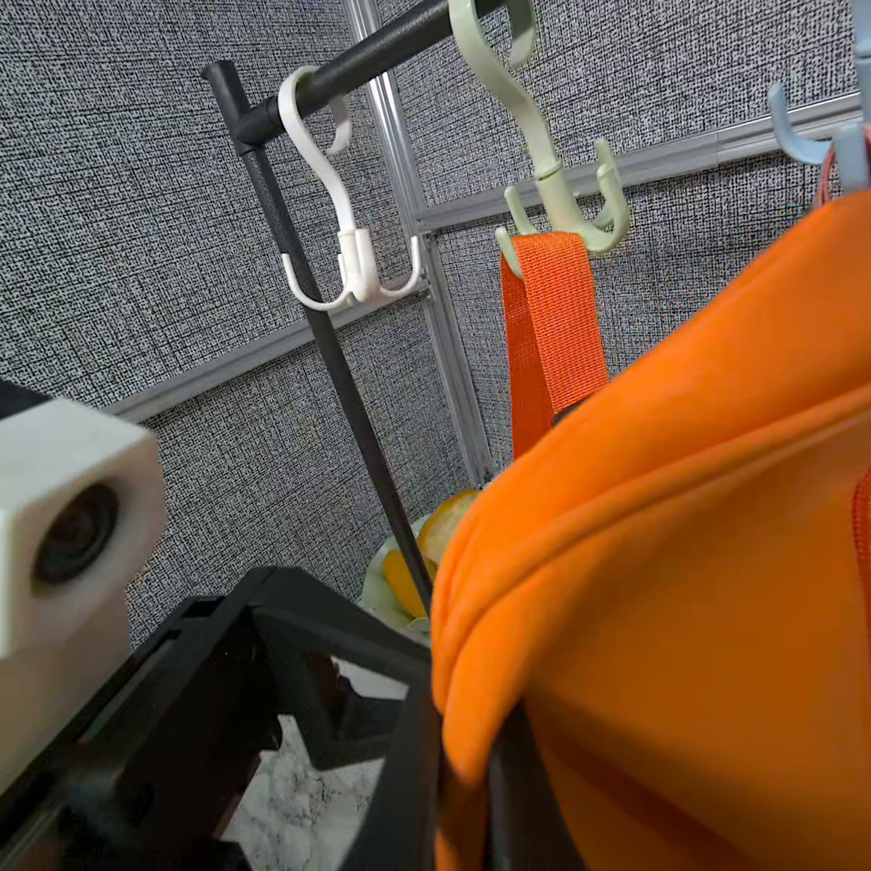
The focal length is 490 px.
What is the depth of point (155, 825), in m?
0.11
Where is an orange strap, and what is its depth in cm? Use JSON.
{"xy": [534, 316], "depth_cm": 24.4}
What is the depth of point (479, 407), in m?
0.96
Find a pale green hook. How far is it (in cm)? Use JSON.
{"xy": [534, 125], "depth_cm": 22.5}
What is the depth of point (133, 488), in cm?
9.4
